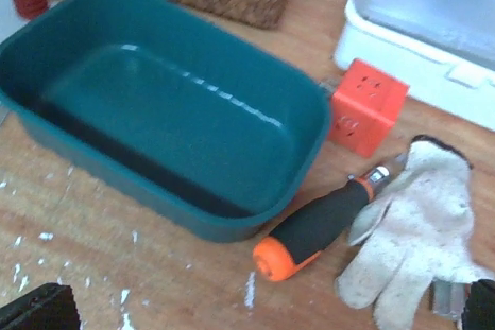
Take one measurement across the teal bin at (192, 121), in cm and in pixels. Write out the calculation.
Actual size ≈ 24.5 cm
Edges: (26, 26), (301, 182)
Size in the image = √((301 − 26)² + (182 − 26)²) = 316 px
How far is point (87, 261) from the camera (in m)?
0.296
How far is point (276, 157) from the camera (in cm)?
37.7
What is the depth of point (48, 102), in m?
0.355
